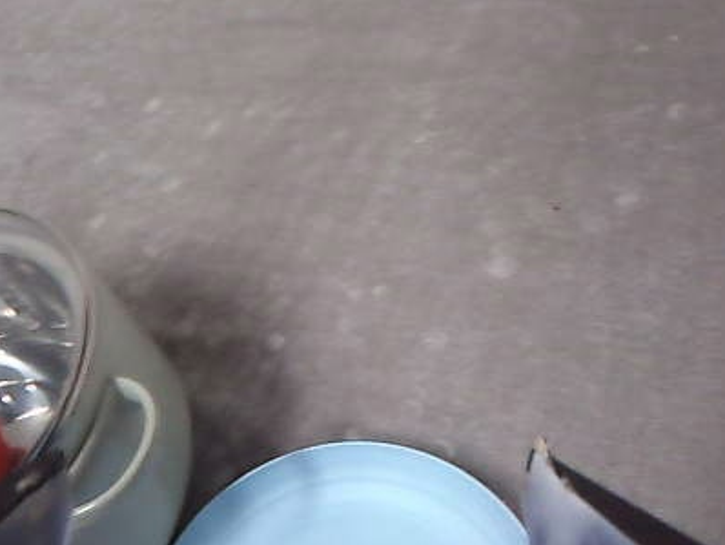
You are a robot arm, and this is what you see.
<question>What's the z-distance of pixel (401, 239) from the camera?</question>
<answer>0.545 m.</answer>
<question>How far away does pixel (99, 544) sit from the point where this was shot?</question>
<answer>0.352 m.</answer>
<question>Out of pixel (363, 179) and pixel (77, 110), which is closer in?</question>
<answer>Pixel (363, 179).</answer>
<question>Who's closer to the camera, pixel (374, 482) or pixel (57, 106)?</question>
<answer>Pixel (374, 482).</answer>
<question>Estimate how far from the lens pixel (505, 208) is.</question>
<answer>0.540 m.</answer>
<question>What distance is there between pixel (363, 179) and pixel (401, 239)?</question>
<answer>0.069 m.</answer>
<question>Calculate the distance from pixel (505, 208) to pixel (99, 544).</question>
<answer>0.324 m.</answer>
